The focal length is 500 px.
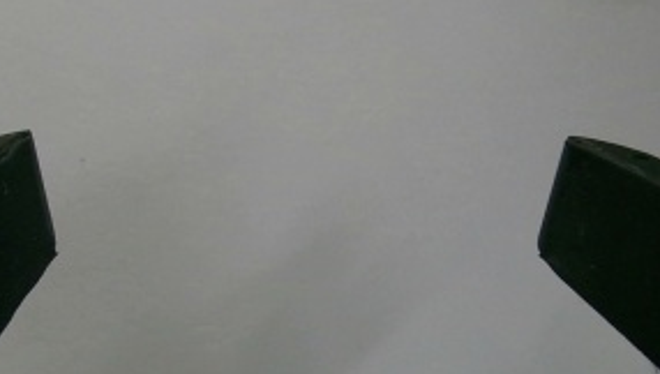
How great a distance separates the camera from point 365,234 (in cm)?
19.6

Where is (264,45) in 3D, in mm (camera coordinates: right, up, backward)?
(-33, 70, -247)

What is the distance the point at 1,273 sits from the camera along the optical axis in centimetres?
7.1

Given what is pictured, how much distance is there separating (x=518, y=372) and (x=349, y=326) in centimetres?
5.9

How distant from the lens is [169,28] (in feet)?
0.796

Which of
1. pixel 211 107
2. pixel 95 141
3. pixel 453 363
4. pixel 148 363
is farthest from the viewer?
pixel 211 107

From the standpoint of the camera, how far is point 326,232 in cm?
19.3

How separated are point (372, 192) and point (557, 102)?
115mm

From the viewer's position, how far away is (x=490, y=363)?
0.176 meters

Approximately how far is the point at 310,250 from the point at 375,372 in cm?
4.8

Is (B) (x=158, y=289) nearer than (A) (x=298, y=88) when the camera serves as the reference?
Yes

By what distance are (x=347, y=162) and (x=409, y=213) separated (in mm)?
33

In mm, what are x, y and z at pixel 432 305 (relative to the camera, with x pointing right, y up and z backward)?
(36, -43, -184)

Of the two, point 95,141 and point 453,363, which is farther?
point 95,141

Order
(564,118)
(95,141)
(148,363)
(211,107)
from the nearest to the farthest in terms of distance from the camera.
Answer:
(148,363) → (95,141) → (211,107) → (564,118)

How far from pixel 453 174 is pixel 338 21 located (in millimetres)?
105

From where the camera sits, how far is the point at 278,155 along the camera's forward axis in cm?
20.9

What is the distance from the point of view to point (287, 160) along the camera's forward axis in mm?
209

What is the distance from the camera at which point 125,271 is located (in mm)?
168

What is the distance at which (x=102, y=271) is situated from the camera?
0.166m

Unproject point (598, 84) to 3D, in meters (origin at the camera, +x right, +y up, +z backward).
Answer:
(0.135, 0.052, -0.273)

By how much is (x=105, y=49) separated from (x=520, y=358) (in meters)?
0.217
